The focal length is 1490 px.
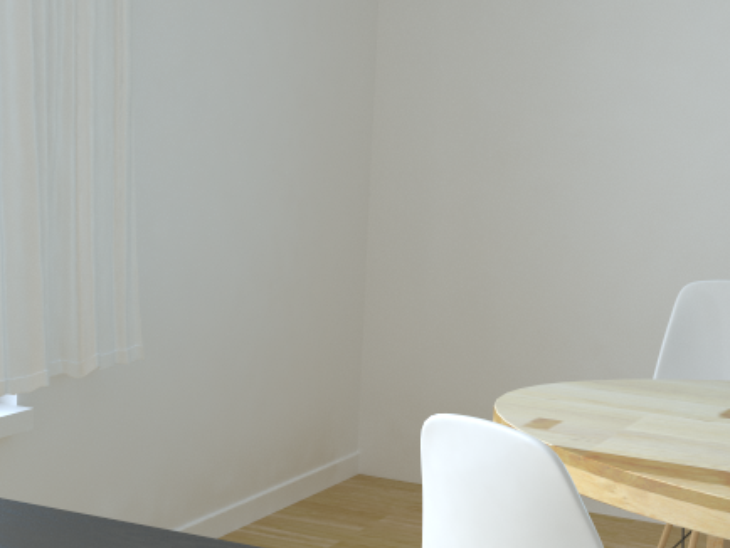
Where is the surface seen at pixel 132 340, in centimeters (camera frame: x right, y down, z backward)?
(-58, 17, -383)

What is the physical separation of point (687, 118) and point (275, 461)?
166 cm

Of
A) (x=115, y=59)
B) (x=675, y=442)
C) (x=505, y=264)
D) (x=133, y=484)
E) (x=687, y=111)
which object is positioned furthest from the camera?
(x=505, y=264)

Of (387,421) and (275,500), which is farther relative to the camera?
(387,421)

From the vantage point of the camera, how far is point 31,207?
11.1ft

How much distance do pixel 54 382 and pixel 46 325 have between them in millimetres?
295

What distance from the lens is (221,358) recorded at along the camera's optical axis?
4353 millimetres

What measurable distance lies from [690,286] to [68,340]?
151 cm

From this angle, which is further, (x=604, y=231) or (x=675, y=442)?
(x=604, y=231)

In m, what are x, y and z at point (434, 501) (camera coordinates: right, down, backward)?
(0.10, 0.33, -2.16)

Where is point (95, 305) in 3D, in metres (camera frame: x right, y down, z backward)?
(-0.63, 0.07, -3.62)

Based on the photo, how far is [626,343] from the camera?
467 centimetres

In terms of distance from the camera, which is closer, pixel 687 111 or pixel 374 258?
pixel 687 111

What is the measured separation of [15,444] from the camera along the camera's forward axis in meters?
3.62

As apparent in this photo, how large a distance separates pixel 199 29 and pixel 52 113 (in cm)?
73

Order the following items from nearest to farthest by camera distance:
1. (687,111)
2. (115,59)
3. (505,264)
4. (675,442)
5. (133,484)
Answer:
1. (675,442)
2. (115,59)
3. (133,484)
4. (687,111)
5. (505,264)

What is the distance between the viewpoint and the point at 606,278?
4.68 meters

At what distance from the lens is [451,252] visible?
4929mm

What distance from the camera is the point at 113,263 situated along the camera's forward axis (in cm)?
376

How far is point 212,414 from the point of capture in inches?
171

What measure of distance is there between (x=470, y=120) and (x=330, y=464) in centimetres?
123

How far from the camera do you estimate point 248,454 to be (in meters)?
4.54

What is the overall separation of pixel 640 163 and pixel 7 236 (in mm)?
2055
